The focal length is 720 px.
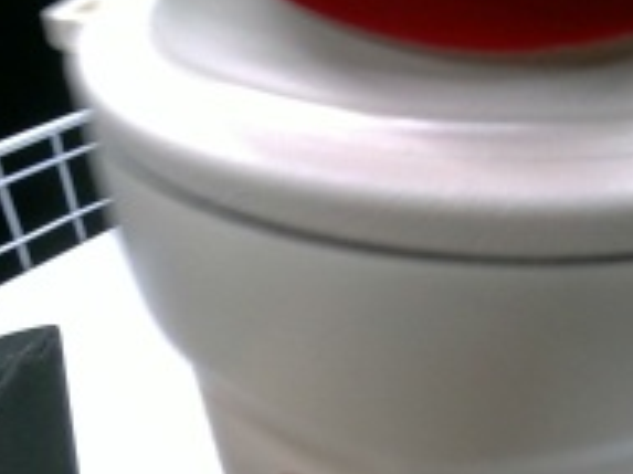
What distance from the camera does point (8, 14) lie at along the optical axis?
4.271 ft

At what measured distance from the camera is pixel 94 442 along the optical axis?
21.3 cm

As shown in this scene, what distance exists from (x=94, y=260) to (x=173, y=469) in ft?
0.38

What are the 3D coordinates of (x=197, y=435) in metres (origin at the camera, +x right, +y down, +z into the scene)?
(-0.035, 0.060, 0.214)

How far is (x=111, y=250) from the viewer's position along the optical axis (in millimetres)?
297

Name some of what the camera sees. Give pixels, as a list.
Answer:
- tumbler [488,326]

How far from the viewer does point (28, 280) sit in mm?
283

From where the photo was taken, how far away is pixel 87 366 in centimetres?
24.2

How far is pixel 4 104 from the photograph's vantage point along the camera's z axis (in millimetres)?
1365

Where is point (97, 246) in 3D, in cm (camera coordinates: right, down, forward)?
(-8.8, 0.5, 29.9)

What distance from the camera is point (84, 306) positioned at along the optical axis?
0.27m

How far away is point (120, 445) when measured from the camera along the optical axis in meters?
0.21
